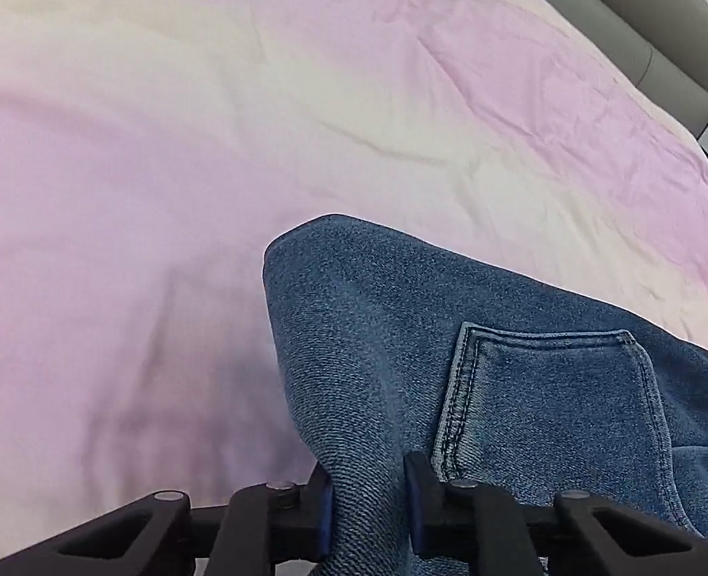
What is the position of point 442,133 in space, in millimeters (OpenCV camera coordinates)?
(93, -168, 516)

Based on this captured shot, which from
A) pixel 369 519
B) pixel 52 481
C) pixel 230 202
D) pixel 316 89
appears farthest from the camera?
pixel 316 89

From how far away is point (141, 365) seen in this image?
0.23 meters

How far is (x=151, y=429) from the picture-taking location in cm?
21.6

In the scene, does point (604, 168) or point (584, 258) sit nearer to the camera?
point (584, 258)

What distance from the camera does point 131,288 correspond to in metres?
0.25

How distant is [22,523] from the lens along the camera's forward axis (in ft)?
0.52

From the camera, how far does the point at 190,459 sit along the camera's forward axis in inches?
8.60

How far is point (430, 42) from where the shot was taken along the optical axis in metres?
0.65

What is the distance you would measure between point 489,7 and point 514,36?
79mm

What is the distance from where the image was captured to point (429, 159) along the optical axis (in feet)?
1.54

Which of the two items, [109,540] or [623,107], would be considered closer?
[109,540]

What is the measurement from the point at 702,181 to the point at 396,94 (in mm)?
844

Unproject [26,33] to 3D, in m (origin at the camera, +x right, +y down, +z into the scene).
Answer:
(-0.266, -0.215, 0.306)

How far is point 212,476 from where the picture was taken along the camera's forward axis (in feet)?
0.72

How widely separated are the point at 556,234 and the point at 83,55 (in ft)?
1.65

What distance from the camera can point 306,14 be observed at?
522 millimetres

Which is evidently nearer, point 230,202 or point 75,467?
point 75,467

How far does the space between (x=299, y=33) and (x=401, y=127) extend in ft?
0.52

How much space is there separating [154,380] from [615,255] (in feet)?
1.94

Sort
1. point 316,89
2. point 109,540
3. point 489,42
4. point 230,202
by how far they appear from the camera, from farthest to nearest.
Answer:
point 489,42 → point 316,89 → point 230,202 → point 109,540

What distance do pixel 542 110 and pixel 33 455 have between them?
77.1 cm

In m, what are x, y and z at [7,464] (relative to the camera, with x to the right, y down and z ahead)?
(-0.152, 0.070, 0.169)
